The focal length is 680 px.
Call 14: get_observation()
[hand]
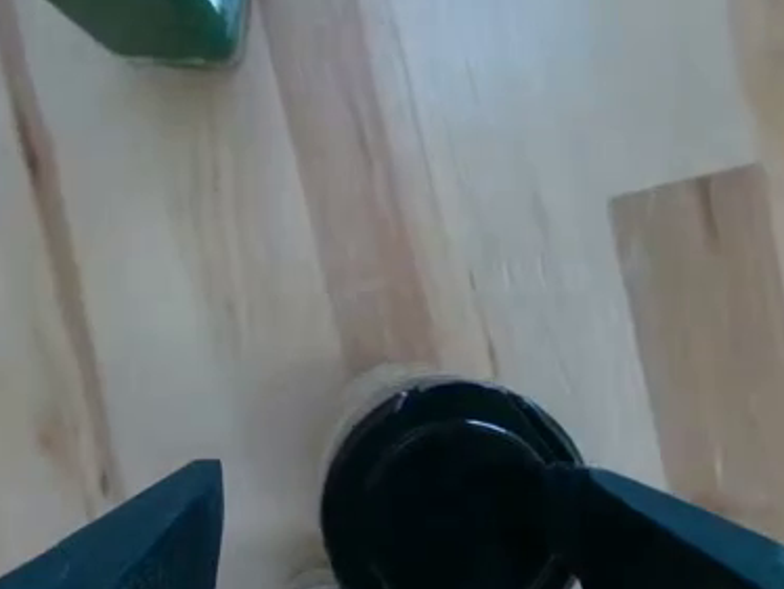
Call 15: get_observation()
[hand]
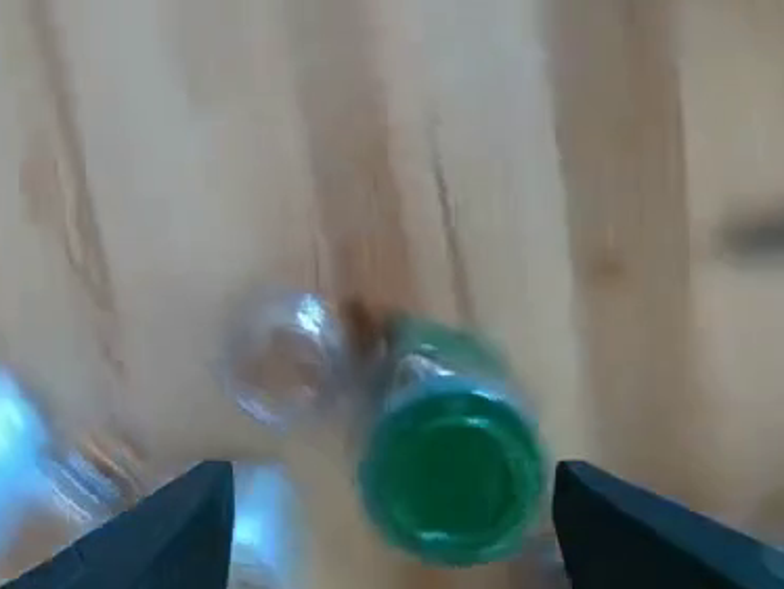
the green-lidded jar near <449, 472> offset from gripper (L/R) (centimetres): 1.6 right
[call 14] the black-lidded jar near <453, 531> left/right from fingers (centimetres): 0.9 right
